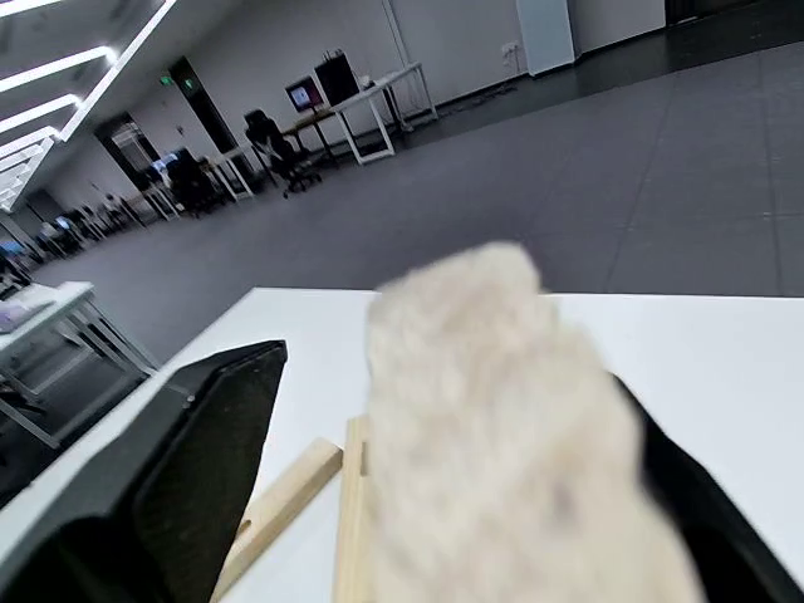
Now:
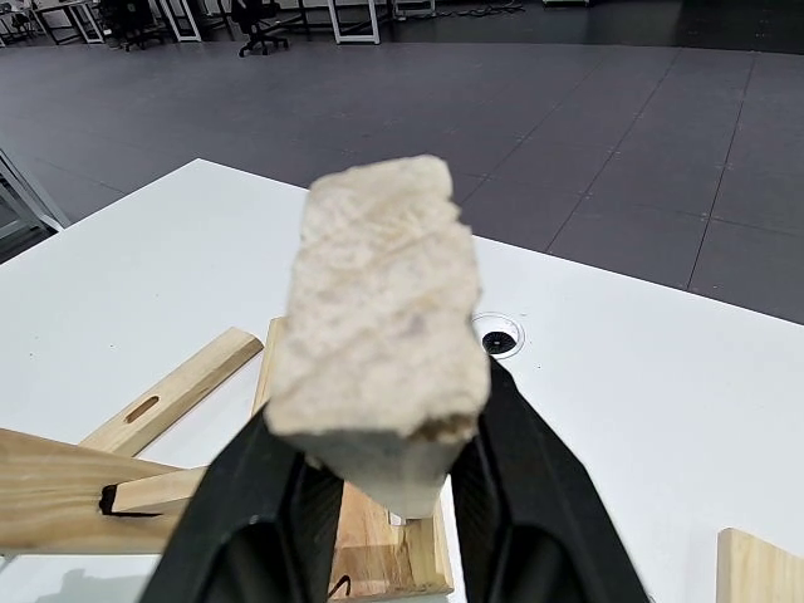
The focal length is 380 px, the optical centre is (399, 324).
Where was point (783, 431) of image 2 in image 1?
out of view
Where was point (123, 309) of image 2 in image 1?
hidden
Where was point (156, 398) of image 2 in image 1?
[249, 522]
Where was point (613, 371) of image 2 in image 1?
[716, 408]
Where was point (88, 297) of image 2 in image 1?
hidden
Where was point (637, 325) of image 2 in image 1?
[726, 351]
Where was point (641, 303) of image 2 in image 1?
[722, 326]
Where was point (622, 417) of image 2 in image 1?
[744, 461]
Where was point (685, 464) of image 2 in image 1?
out of view
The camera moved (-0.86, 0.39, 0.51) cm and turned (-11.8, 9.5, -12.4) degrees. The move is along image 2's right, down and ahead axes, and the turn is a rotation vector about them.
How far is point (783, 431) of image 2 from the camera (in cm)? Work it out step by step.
Match in image 1: out of view, so can't triangulate
Depth by eye ≈ 26.3 cm
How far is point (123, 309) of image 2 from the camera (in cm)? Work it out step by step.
Match in image 1: hidden, so can't triangulate
Depth by eye ≈ 44.4 cm
